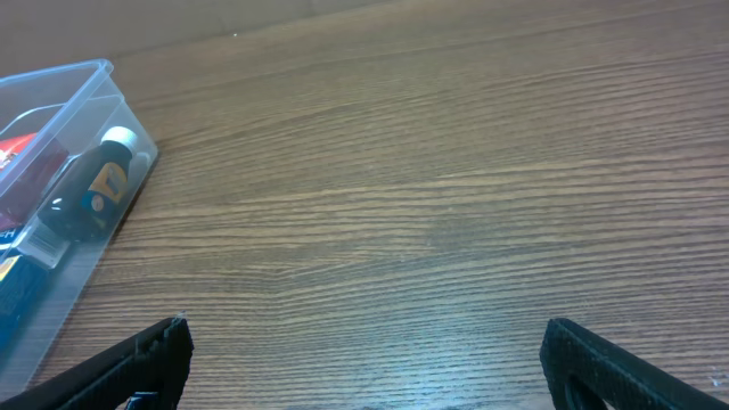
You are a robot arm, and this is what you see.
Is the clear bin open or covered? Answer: The clear bin is open at the top.
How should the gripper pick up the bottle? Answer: Grip it gently around its body and lift it straight up, clear of the bin's walls.
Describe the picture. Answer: A clear plastic bin holding a dark bottle with a white cap and a few other items sits at the left of a mostly bare wood-grain table, with two black gripper fingers at the bottom edge.
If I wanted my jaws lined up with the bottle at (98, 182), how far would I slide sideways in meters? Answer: 0.229 left
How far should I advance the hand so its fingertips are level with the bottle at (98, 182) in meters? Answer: 0.222
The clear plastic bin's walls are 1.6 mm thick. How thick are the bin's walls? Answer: 1.6 mm
